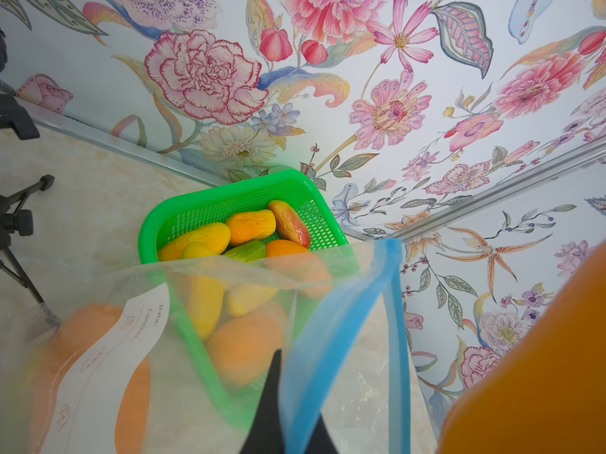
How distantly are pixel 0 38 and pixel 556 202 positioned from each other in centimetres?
98.7

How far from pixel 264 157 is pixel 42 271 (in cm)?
35.1

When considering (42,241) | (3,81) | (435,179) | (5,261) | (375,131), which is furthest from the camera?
(435,179)

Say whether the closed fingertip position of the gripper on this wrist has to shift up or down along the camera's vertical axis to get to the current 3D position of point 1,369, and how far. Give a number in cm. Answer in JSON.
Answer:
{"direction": "down", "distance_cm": 7.2}

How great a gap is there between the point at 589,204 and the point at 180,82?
0.90 metres

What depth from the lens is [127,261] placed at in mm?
320

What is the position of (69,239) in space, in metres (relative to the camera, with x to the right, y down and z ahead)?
(-0.277, 0.014, 0.285)

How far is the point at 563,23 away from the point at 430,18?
0.21 metres

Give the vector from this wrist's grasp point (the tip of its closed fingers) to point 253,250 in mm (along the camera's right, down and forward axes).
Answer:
(-75, -13, 308)

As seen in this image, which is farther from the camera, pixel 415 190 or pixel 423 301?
pixel 423 301

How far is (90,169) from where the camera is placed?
32.7 cm

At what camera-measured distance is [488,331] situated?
2.341 feet

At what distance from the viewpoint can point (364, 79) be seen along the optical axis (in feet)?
1.27

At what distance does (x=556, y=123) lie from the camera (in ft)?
1.83

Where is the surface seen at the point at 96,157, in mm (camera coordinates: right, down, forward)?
(-290, -91, 337)

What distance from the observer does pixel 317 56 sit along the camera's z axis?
0.34 m

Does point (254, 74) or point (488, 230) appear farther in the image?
point (488, 230)

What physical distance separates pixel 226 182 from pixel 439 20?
415 millimetres

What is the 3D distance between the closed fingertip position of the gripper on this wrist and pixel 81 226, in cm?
34.0

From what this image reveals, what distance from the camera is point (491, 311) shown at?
0.72 meters

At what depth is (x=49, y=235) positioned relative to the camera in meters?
0.27

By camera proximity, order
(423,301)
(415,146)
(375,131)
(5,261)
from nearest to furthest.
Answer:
(5,261) → (375,131) → (415,146) → (423,301)

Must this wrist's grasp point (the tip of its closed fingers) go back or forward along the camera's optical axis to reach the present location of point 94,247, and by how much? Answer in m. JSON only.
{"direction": "forward", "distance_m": 0.205}

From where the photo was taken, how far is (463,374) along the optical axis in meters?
0.73

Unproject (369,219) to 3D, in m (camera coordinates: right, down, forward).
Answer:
(0.201, -0.023, 0.802)

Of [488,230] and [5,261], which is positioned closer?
[5,261]

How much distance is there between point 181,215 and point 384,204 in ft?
1.89
